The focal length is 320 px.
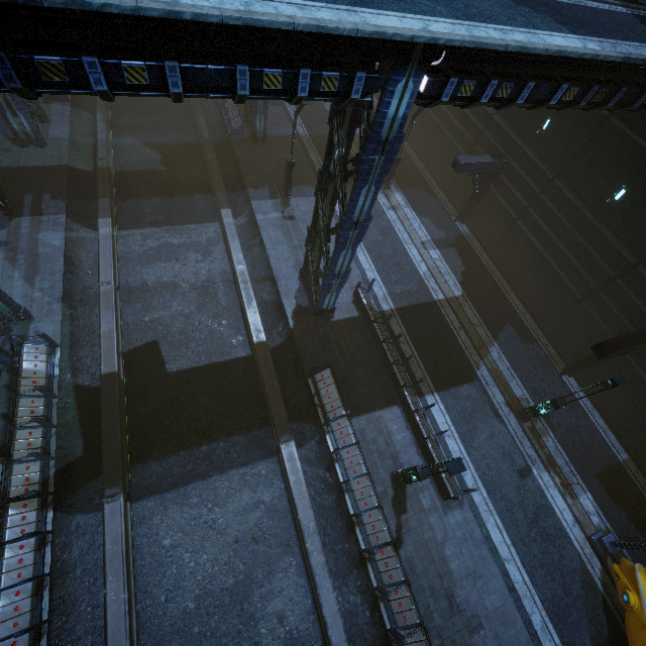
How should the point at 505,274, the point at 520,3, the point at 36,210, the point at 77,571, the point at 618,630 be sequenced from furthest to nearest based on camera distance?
1. the point at 505,274
2. the point at 36,210
3. the point at 618,630
4. the point at 77,571
5. the point at 520,3

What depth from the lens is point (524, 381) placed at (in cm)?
1744

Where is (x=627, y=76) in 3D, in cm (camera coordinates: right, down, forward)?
(912, -740, 968)

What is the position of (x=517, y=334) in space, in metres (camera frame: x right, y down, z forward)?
(11.44, 0.68, 19.02)

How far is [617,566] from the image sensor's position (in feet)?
42.1

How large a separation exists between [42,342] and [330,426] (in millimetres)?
12578

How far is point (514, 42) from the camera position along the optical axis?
737cm

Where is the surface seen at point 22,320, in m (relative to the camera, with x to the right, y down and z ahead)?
(-13.17, -0.11, 14.16)

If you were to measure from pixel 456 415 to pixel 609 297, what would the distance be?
9.56 meters

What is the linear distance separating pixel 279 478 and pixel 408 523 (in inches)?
219

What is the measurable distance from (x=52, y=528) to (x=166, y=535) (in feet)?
11.9

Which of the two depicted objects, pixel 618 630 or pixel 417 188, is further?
pixel 417 188

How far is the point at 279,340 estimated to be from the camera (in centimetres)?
1688

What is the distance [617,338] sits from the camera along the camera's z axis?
1334cm

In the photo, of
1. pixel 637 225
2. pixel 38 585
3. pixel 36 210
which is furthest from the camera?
pixel 36 210

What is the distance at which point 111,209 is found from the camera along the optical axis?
61.8 ft

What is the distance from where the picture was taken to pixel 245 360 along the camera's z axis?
16312 millimetres

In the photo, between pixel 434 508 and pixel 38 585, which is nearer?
pixel 38 585

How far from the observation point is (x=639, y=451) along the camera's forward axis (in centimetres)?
1598

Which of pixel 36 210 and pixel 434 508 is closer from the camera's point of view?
pixel 434 508

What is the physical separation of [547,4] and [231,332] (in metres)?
17.1

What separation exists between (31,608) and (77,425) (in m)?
5.72

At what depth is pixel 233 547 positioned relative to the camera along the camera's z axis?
12.4m
